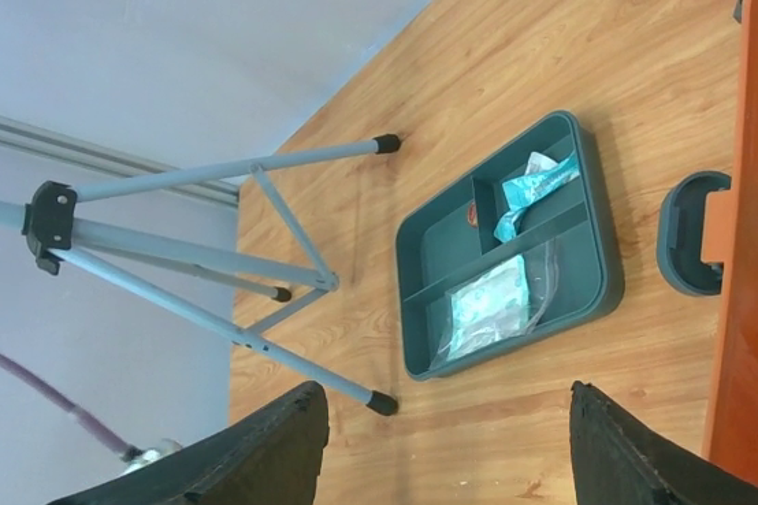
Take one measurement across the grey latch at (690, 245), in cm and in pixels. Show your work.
Actual size ≈ 4.7 cm
Endpoints: (686, 292), (697, 173)
Size in pixels = √((697 − 686)² + (292 − 173)²) = 120 px
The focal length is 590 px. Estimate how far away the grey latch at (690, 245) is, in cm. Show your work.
Distance = focal length × actual size / size in pixels = 590 × 4.7 / 120 = 23.1 cm
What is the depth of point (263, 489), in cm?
10.4
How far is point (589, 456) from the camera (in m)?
0.117
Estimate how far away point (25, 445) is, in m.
0.768
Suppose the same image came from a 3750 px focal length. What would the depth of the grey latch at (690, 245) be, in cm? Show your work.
Distance = focal length × actual size / size in pixels = 3750 × 4.7 / 120 = 146.9 cm
